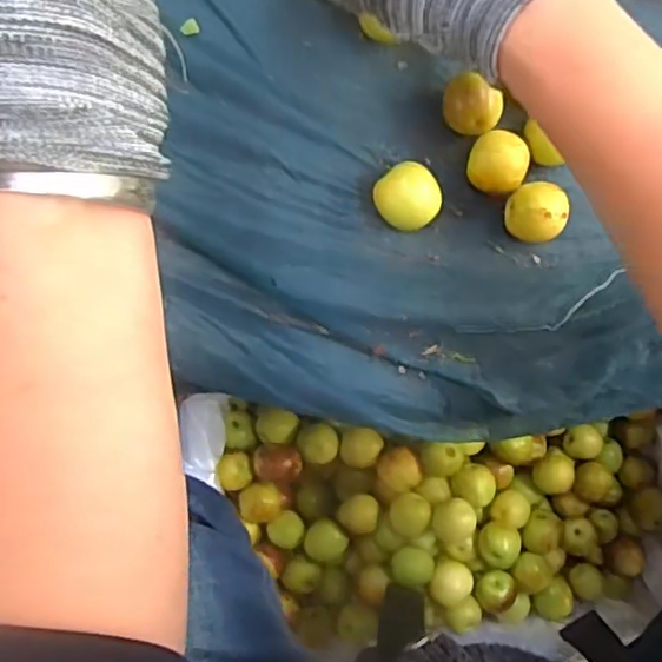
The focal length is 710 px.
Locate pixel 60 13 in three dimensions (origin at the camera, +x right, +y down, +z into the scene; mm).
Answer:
(-65, -76, 179)

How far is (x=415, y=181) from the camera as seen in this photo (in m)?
0.373

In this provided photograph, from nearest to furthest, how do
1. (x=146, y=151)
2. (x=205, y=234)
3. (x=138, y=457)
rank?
(x=146, y=151) → (x=138, y=457) → (x=205, y=234)

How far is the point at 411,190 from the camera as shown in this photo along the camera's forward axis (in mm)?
373

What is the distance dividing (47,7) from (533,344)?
28.7cm

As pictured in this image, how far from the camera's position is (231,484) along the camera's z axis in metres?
0.571

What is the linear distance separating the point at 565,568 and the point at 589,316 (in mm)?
343

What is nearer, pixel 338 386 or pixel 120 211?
pixel 120 211

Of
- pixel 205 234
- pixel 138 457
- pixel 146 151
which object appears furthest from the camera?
pixel 205 234

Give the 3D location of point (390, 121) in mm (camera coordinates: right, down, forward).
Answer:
(33, -113, 391)

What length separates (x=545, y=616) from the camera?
611mm

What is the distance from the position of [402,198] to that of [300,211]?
0.055m

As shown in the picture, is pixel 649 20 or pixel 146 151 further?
pixel 649 20

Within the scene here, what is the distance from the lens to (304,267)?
37.8 centimetres

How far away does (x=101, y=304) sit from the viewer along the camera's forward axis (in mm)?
212

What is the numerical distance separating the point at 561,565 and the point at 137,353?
0.511 m

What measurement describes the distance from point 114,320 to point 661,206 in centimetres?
19.2

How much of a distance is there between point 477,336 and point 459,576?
274 mm

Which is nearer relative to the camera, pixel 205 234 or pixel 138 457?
pixel 138 457

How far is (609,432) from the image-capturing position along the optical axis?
2.093 ft

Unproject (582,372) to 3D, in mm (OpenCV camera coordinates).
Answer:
(138, 23, 383)

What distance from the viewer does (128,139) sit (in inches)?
7.83

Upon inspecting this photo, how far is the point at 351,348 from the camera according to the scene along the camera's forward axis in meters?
0.396
